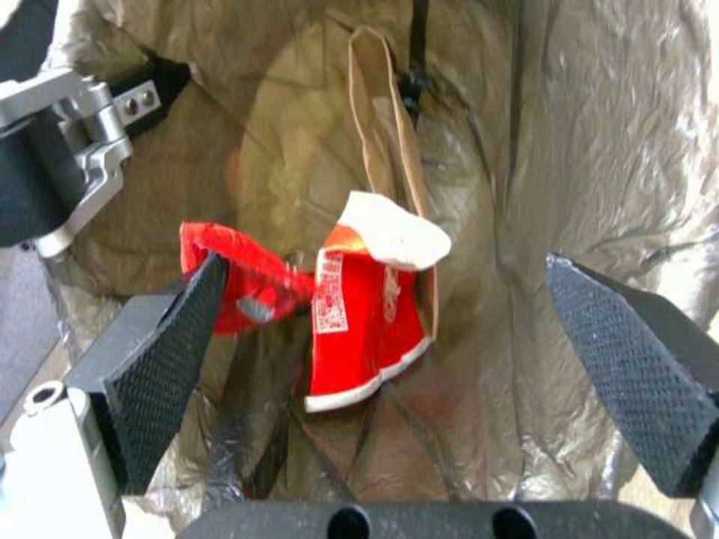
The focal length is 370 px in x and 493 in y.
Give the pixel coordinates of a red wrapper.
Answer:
[360, 322]

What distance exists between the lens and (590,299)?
0.322ft

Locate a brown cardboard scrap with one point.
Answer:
(389, 128)
